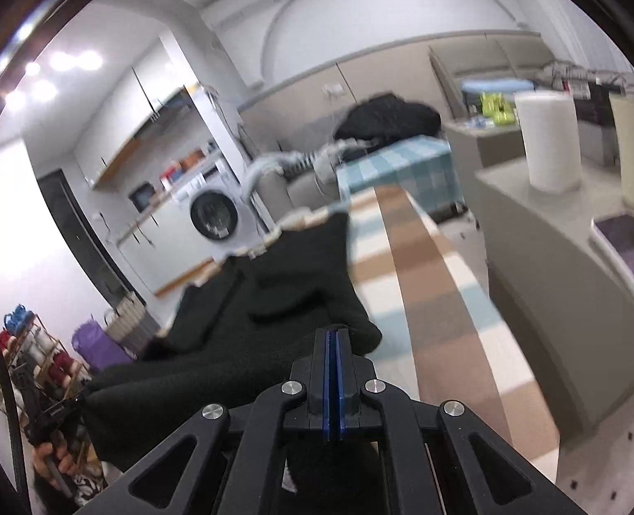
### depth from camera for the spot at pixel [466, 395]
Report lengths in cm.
16.6 cm.

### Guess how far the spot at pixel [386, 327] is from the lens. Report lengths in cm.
28.2 cm.

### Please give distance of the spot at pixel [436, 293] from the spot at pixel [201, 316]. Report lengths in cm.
47.7 cm.

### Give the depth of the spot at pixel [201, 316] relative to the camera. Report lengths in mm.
517 mm.

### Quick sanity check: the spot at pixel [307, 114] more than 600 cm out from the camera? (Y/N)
N.

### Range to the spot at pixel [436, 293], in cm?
28.5 cm.

